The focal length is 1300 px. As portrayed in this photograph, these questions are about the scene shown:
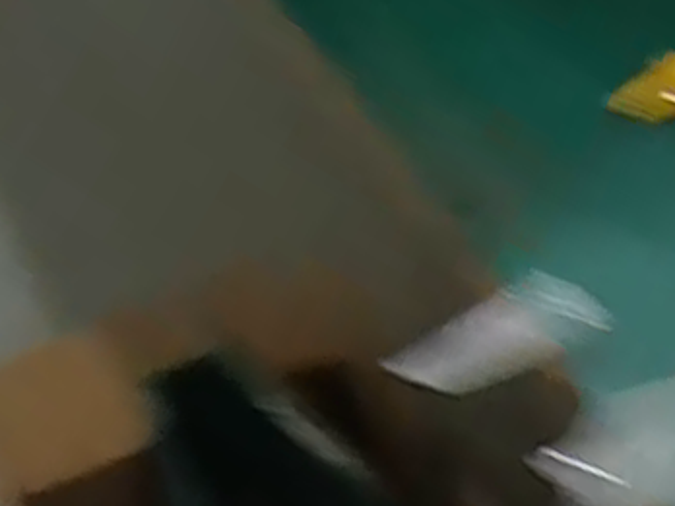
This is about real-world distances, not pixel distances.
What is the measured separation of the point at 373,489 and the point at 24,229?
897 millimetres

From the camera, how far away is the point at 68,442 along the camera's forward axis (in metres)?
1.578

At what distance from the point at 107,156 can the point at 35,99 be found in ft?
0.376

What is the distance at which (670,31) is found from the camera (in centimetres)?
64.6

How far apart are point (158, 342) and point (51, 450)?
182mm

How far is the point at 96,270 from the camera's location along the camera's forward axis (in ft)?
5.708

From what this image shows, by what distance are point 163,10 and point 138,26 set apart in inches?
1.57

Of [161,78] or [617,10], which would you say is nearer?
[617,10]

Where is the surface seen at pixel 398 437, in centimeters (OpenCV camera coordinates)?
(4.4, 13.0, 92.3)

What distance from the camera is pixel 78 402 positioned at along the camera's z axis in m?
1.563

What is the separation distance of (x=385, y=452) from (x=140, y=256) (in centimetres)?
88.6

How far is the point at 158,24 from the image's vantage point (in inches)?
66.09

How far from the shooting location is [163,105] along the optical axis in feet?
5.630

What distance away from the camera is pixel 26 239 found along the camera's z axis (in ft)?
5.561

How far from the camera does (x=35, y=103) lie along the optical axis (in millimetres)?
1656

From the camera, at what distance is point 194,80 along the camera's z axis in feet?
5.610

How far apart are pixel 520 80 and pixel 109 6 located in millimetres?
1123

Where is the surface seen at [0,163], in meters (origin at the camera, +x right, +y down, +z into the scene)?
(-0.420, -0.113, 1.692)

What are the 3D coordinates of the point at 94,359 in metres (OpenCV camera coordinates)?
(-0.276, 0.122, 1.536)
